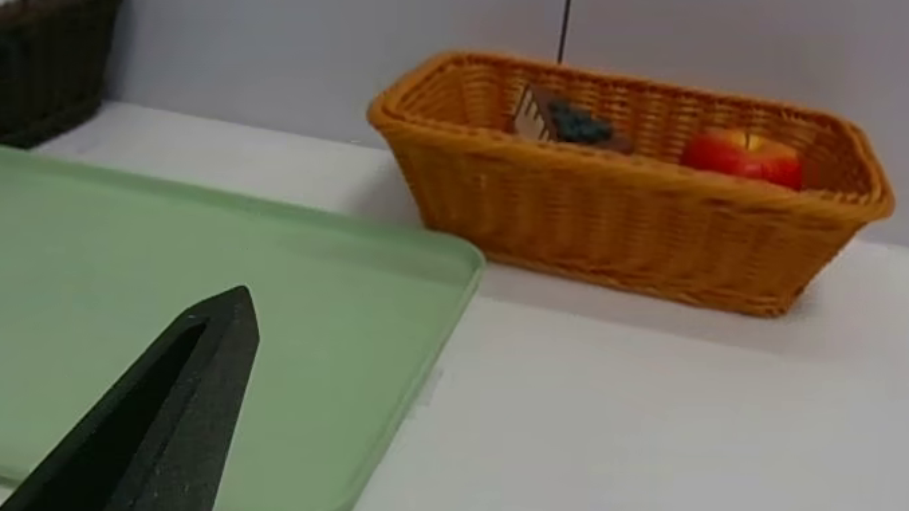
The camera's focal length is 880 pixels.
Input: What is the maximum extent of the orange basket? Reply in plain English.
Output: It comes to about 26.0 centimetres.
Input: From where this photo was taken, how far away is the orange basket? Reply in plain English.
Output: I'd estimate 47.6 centimetres.
